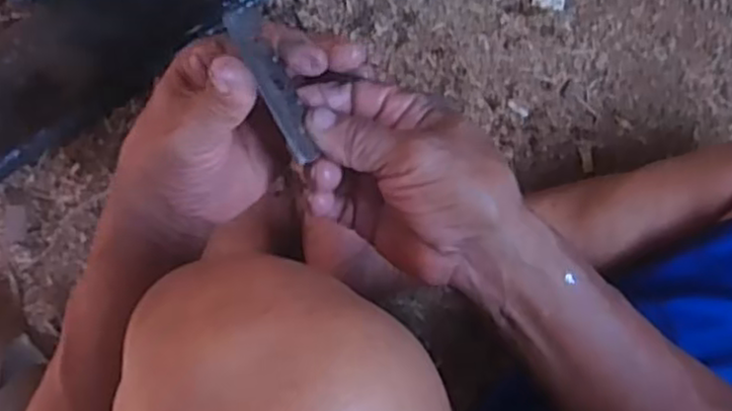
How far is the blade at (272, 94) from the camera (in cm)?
36.6
